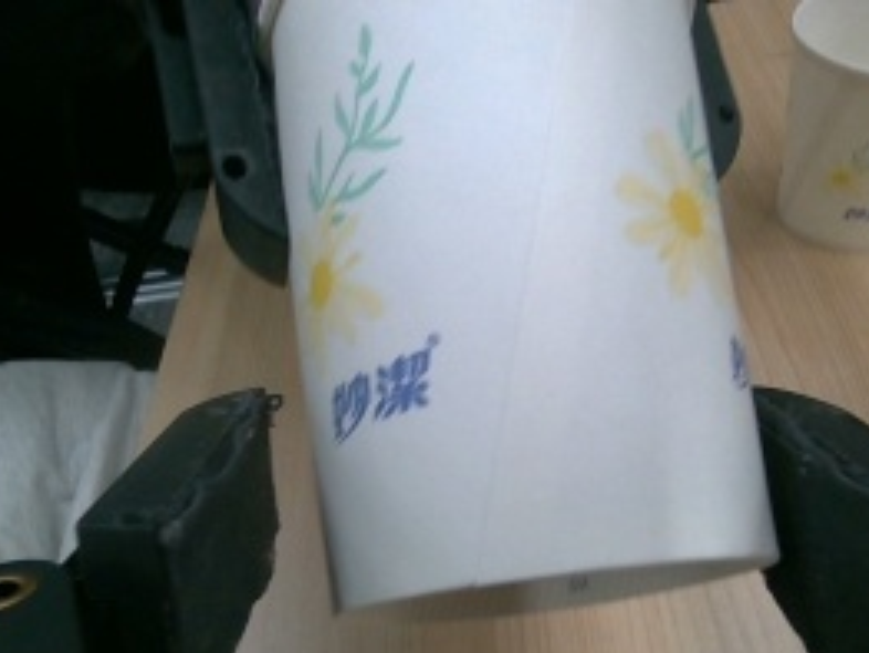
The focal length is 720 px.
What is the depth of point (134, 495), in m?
0.07
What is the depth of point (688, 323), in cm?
8.5
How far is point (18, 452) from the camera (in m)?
0.29
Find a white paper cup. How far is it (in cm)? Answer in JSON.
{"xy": [538, 439], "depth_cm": 7.8}
